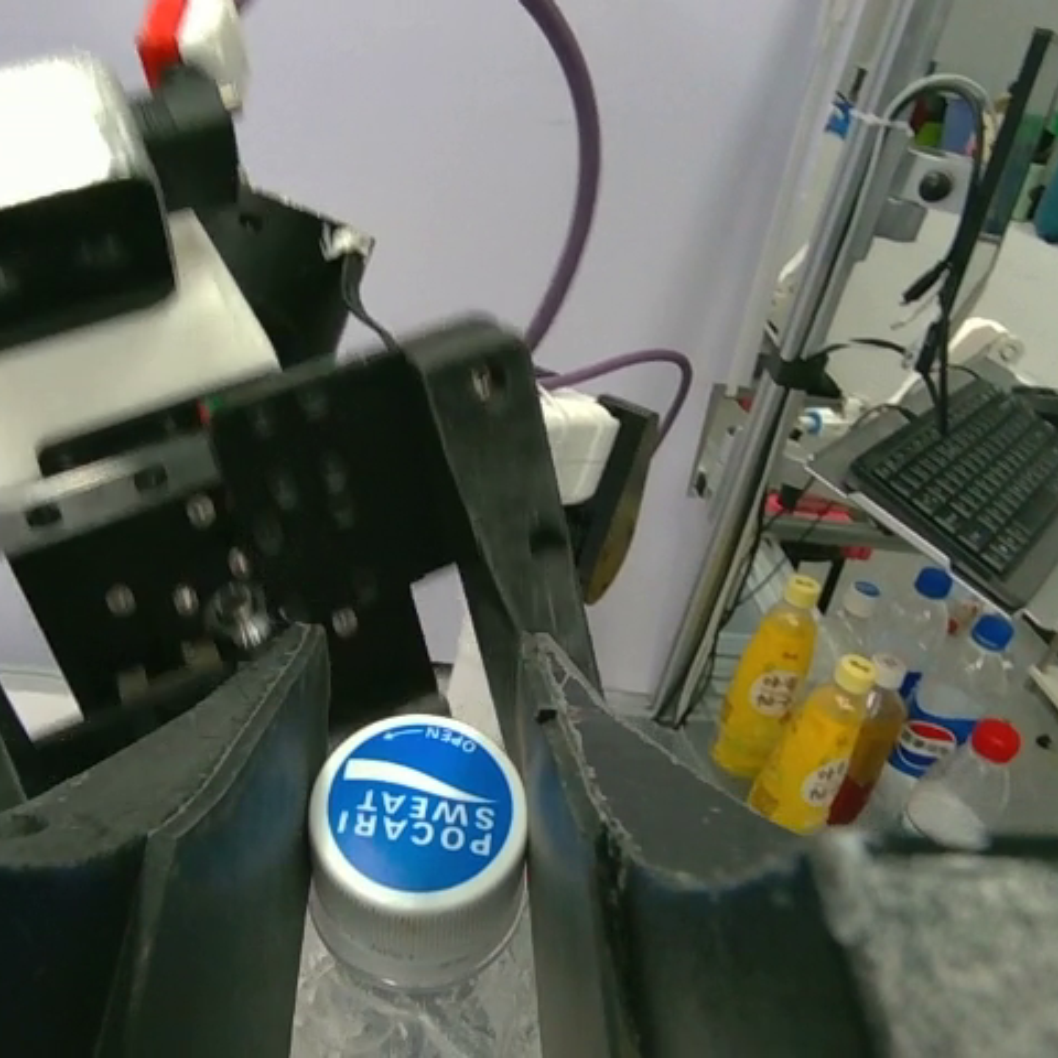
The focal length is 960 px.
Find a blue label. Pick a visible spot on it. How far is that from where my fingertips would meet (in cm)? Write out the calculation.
Where the fingertips would meet: pixel (422, 649), depth ≈ 14.9 cm
Blue label: pixel (417, 805), depth ≈ 12.4 cm
Ahead = object depth - fingertip depth = 12.4 - 14.9 = -2.5 cm
Right of the fingertips ≈ 0.0 cm
Down from the fingertips ≈ 1.8 cm
Total distance = √(ahead² + right² + down²) = √((-2.5)² + 0.0² + 1.8²) = 3.1 cm
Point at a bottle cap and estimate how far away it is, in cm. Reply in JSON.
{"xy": [854, 666], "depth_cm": 77.3}
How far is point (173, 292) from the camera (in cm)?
17.9
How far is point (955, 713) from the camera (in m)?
0.85
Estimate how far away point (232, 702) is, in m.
0.11
